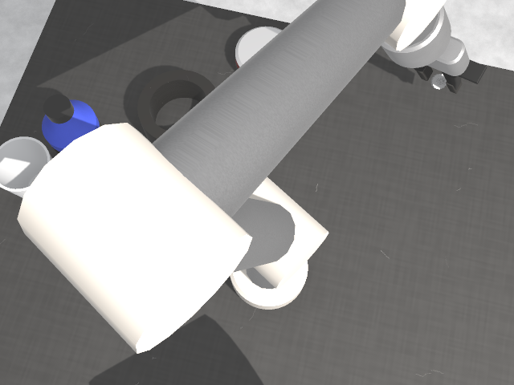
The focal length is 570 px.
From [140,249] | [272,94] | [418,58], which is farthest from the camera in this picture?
[418,58]

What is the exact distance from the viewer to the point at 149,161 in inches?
9.96

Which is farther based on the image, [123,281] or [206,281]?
[206,281]

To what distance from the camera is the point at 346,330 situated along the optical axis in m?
0.695

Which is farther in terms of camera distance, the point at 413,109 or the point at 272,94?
the point at 413,109

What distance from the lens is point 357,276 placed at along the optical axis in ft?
2.352

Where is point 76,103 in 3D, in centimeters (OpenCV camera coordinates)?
(-21.0, -10.4, 66.8)

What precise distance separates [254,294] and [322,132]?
0.809ft

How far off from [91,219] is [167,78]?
54.6cm

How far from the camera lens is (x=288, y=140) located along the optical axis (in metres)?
0.317

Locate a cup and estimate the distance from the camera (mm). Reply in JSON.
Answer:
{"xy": [22, 163], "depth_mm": 722}

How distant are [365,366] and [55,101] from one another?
1.538ft

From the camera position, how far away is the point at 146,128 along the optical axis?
730mm

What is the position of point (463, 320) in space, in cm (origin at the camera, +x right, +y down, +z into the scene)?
(25.1, 15.6, 69.9)

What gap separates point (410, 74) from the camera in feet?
2.664

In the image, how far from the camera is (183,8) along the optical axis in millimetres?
847

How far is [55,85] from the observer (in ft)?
2.638

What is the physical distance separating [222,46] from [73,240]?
0.633m
